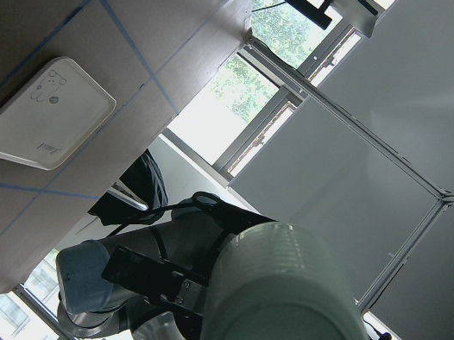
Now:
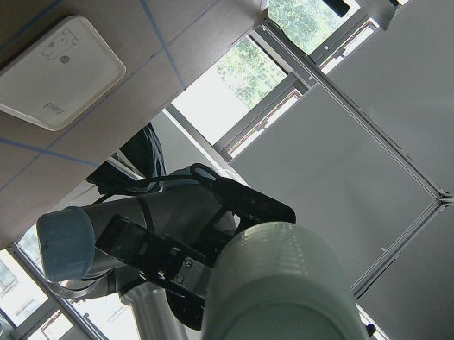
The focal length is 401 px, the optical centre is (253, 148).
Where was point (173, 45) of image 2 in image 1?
[161, 73]
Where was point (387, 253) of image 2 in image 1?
[395, 258]
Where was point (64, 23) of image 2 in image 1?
[50, 65]
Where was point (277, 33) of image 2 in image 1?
[263, 50]
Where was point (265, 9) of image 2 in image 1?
[249, 29]
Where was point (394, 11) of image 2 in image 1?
[374, 20]
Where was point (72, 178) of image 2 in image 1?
[73, 213]
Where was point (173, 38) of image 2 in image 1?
[160, 67]
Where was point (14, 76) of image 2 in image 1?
[4, 122]
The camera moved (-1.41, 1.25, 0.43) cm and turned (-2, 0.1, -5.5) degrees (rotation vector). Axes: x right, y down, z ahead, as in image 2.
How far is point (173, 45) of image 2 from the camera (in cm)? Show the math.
In image 1: (161, 73)
Lens distortion: small
Without the rotation = (161, 73) rotated by (2, -0.1, 5.5) degrees = (168, 50)
Shift in x = 168 − 173 = -5 px, too small to triangulate
Estimated depth ≈ 107.0 cm
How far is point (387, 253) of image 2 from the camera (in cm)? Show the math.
In image 1: (395, 258)
Lens distortion: small
Without the rotation = (395, 258) rotated by (2, -0.1, 5.5) degrees = (382, 256)
Shift in x = 382 − 387 = -5 px, too small to triangulate
Estimated depth ≈ 130.4 cm
